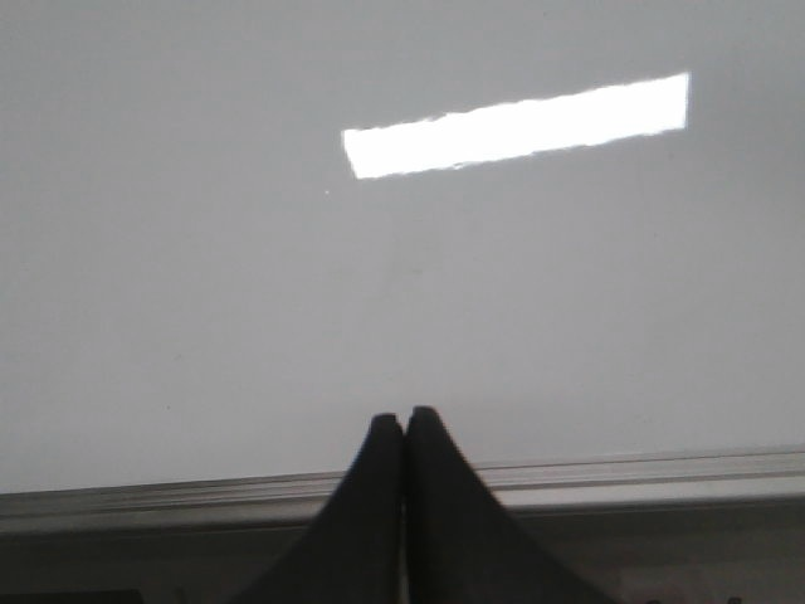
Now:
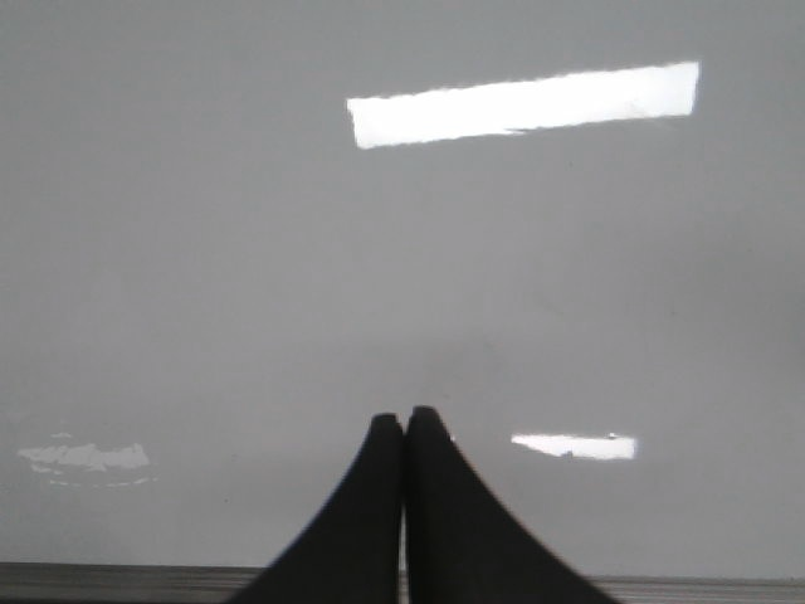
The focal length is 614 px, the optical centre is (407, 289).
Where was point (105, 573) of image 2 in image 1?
[29, 498]
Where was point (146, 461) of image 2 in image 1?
[79, 368]
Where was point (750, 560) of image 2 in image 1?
[788, 429]
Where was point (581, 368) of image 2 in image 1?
[571, 225]
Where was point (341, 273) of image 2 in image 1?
[295, 145]
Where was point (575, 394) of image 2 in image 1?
[565, 255]
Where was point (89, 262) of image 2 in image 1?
[21, 157]
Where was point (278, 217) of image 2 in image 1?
[225, 90]
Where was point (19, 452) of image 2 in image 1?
out of view
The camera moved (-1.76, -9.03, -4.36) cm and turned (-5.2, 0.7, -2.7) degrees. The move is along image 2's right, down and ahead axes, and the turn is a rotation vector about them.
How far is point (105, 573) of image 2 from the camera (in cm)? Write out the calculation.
Same point in image 1: (29, 498)
Lens distortion: small
Corrected for the turn = (29, 498) rotated by (5.2, -0.7, 2.7) degrees = (20, 421)
Disparity in y = 421 - 573 = -152 px
Pixels from centre = 421 - 289 = 132 px
Depth = (focal length * move down - pixels from centre * move ahead) / disparity = (614 * (-9.03) - 132 * (-4.36)) / (-152) = (-5544.42 - (-575.52)) / (-152) = -4968.9 / (-152) = 32.7 cm
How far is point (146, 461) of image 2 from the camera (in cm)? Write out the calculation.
Same point in image 1: (79, 368)
Lens distortion: small
Corrected for the turn = (79, 368) rotated by (5.2, -0.7, 2.7) degrees = (69, 297)
Disparity in y = 297 - 461 = -164 px
Pixels from centre = 297 - 289 = 8 px
Depth = (focal length * move down - pixels from centre * move ahead) / disparity = (614 * (-9.03) - 8 * (-4.36)) / (-164) = (-5544.42 - (-34.88)) / (-164) = -5509.54 / (-164) = 33.6 cm
